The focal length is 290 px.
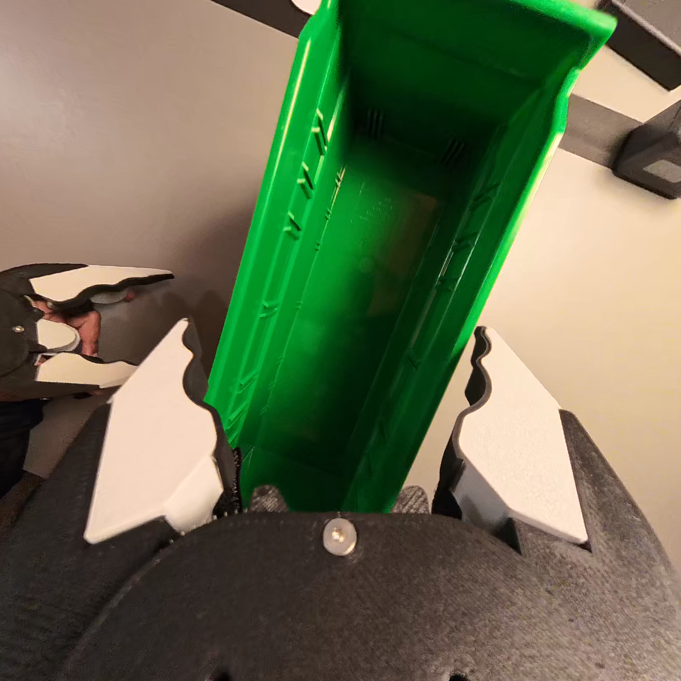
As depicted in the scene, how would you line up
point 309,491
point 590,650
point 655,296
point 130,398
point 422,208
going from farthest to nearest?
point 655,296
point 309,491
point 422,208
point 130,398
point 590,650

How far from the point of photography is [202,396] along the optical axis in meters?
0.103

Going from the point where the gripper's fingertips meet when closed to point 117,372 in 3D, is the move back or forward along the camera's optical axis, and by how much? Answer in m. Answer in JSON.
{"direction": "forward", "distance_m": 0.098}

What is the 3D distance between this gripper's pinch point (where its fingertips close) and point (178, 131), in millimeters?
298

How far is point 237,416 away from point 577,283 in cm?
35.0

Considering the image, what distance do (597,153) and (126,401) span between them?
42.2 cm

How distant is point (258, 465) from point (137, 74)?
401mm

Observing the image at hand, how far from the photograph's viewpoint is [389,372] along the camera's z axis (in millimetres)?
201

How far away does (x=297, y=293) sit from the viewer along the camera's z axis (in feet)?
0.670

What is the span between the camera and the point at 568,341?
30.6 cm

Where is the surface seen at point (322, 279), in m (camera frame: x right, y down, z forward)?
(-0.013, -0.046, 0.215)

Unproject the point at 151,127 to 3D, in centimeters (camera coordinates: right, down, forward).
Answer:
(-19.6, -22.1, 29.6)

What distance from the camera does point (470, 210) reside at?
0.156 m

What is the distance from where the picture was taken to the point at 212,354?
12.79 inches

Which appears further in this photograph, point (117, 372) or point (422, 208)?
point (117, 372)

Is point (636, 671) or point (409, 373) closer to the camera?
point (636, 671)

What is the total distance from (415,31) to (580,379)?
344 mm

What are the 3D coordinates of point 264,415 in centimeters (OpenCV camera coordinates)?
(-6.4, 6.3, 24.1)

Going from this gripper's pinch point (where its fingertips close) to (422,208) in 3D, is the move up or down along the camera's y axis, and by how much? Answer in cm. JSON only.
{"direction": "up", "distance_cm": 7.8}

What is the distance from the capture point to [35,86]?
0.969 feet

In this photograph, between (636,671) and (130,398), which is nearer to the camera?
(636,671)

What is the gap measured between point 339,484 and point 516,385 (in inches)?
7.28

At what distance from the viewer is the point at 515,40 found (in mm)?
113

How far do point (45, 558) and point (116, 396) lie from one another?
0.041 m

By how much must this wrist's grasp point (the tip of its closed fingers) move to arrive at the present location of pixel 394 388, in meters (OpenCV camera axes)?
(0.036, 0.045, 0.030)

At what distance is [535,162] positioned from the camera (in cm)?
11.1

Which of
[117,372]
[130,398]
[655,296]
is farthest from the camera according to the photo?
[655,296]
